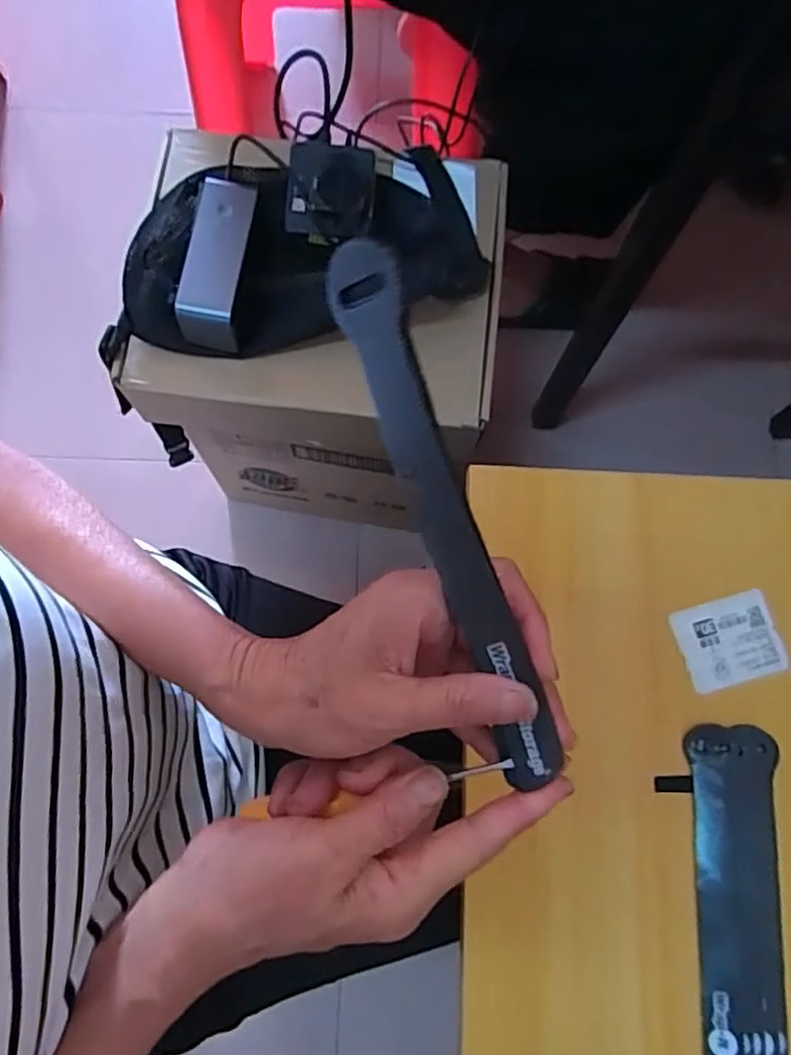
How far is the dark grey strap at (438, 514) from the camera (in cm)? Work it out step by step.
Edge pixels: (349, 239), (534, 789)
Physical size: about 19.2 cm
Size in pixels = sqrt((534 - 349)^2 + (789 - 239)^2) = 580 px
Focal length: about 650 px
Distance from the camera = focal length * physical size / size in pixels = 650 * 19.2 / 580 = 21.5 cm
